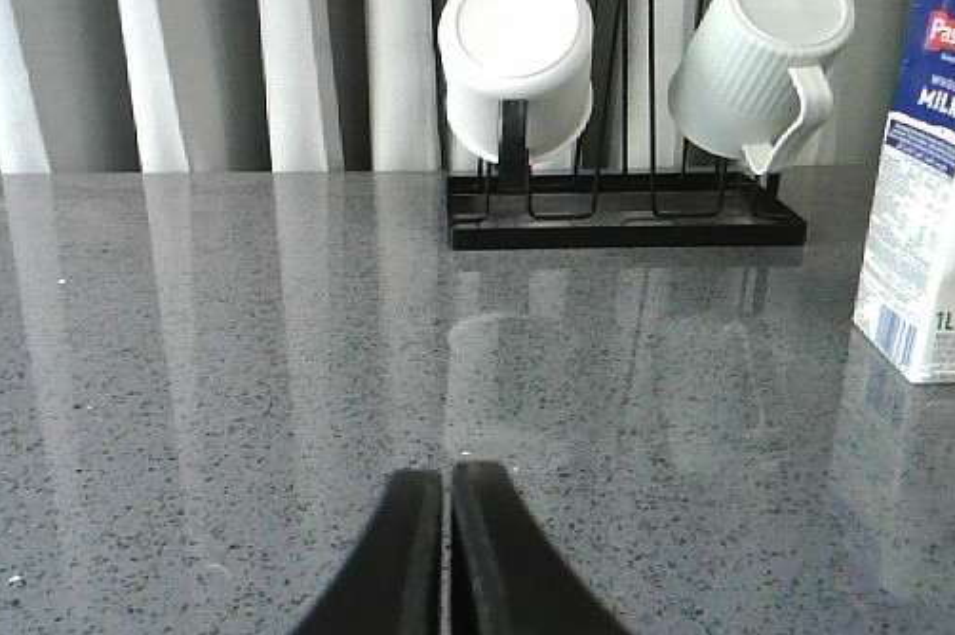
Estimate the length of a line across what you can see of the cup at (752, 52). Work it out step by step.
Physical size ≈ 8.4 cm
Edge pixels: (700, 26), (830, 91)
Size in pixels = √((830 - 700)² + (91 - 26)²) = 145 px
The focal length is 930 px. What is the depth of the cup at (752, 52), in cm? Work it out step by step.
Depth = focal length × physical size / size in pixels = 930 × 8.4 / 145 = 53.9 cm
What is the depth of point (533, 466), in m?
0.356
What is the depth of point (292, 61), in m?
0.734
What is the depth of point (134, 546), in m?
0.316
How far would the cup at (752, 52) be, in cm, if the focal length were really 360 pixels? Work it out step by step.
Depth = focal length × physical size / size in pixels = 360 × 8.4 / 145 = 20.9 cm
